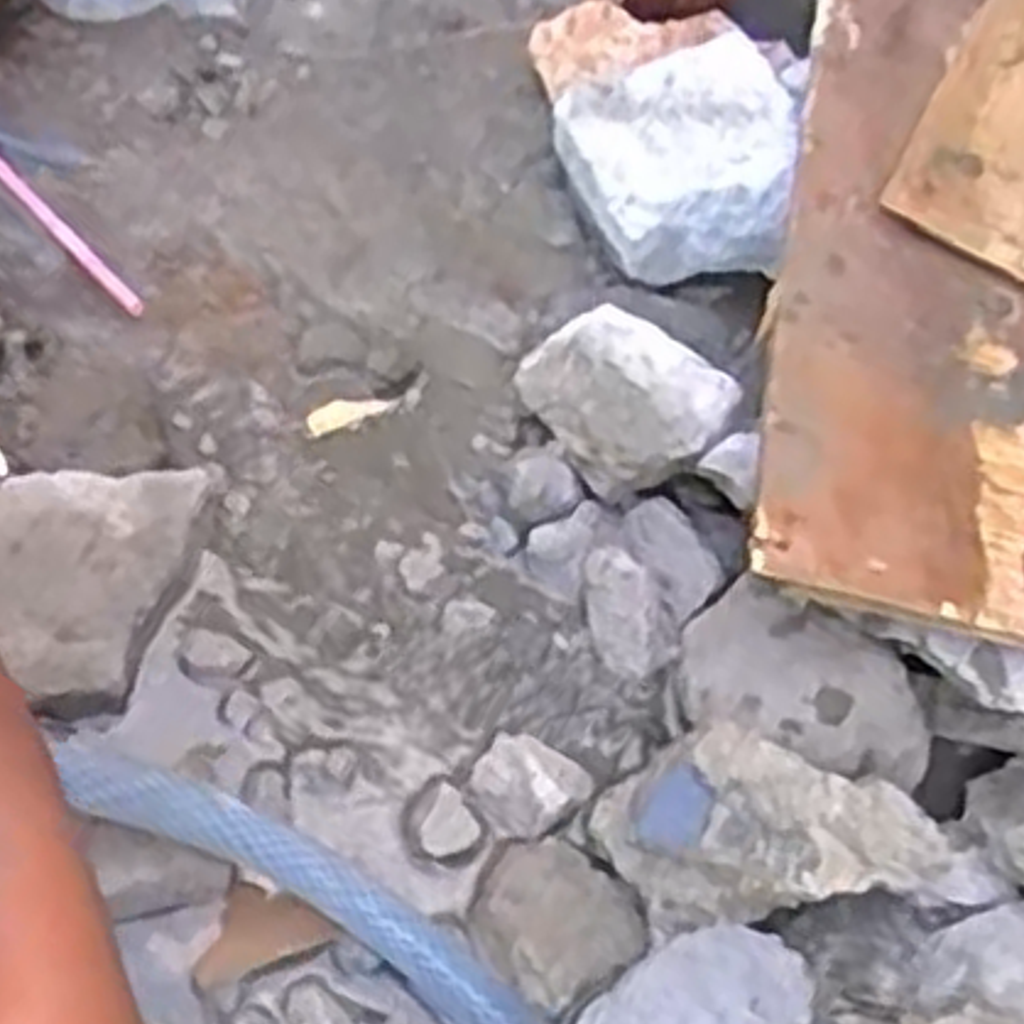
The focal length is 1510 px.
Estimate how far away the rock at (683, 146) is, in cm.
71.7
